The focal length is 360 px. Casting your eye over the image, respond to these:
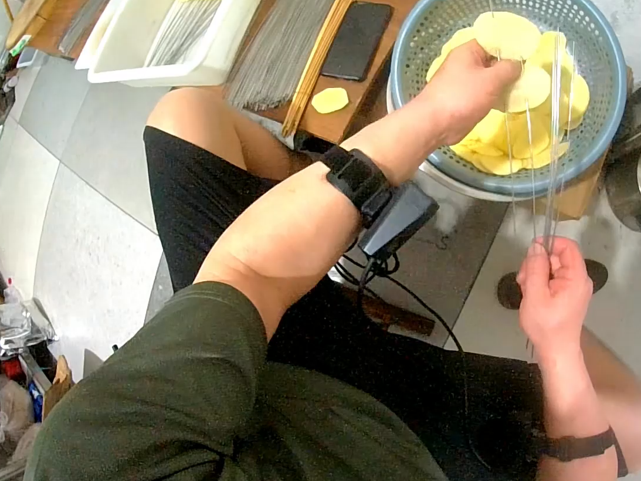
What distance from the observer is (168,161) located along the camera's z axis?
40.2 cm

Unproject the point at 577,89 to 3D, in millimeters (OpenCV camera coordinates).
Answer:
(369, -236, 404)

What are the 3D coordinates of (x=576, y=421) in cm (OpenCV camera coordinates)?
(24.2, 18.4, 25.6)

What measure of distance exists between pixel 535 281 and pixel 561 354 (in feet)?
0.26

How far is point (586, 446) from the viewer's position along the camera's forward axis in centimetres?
24.2

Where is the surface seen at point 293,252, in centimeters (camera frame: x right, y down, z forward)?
(-2.2, 1.0, 28.5)

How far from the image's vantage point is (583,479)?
23.0 centimetres

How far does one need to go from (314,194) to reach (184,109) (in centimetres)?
22.9

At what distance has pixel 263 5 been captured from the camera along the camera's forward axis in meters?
0.59

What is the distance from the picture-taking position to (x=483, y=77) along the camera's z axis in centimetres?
26.7

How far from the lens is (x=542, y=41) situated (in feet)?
1.33

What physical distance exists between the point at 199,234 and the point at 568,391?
17.01 inches

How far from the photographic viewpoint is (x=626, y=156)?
1.720 ft

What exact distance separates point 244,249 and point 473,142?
0.40 m

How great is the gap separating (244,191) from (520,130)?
401 millimetres

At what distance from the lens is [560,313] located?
0.874 ft

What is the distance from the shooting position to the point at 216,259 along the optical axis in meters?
0.28
